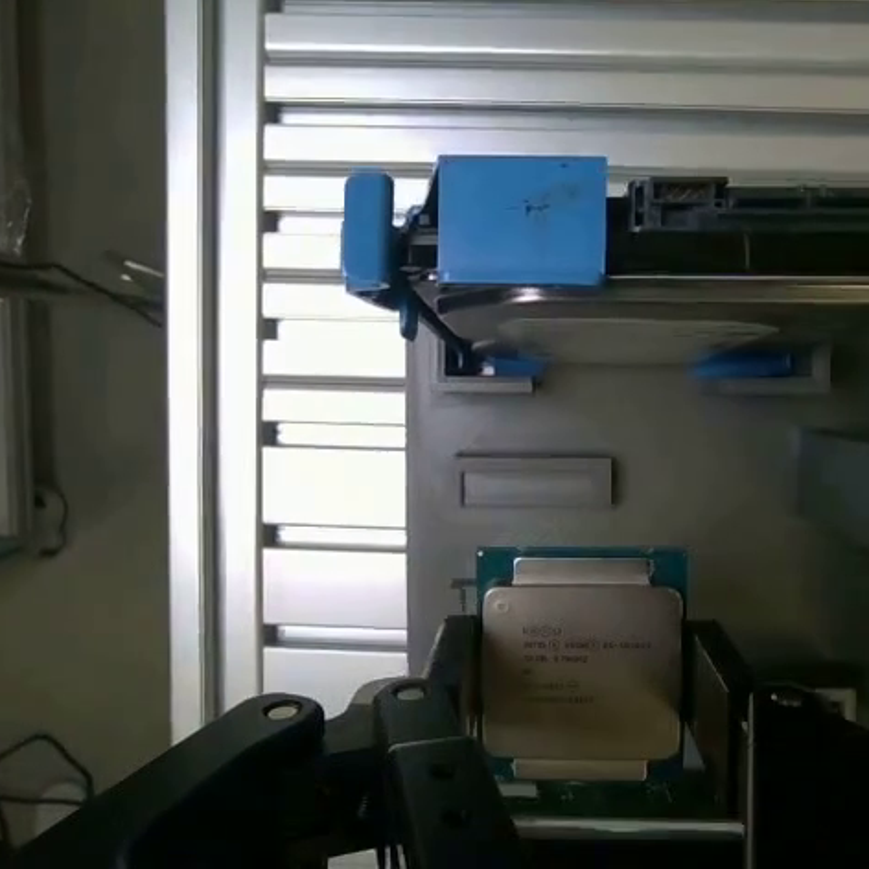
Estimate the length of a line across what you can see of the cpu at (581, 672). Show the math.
Physical size ≈ 4.4 cm
Endpoints: (581, 549), (581, 779)
Size in pixels = 779 − 549 = 230 px
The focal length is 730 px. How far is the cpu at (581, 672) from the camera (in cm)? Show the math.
Depth = focal length × physical size ÷ size in pixels = 730 × 4.4 ÷ 230 = 14.0 cm
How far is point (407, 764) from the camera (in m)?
0.083
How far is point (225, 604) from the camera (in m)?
0.283
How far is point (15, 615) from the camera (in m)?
1.143
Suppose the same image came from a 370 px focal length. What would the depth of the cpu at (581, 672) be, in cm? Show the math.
Depth = focal length × physical size ÷ size in pixels = 370 × 4.4 ÷ 230 = 7.1 cm
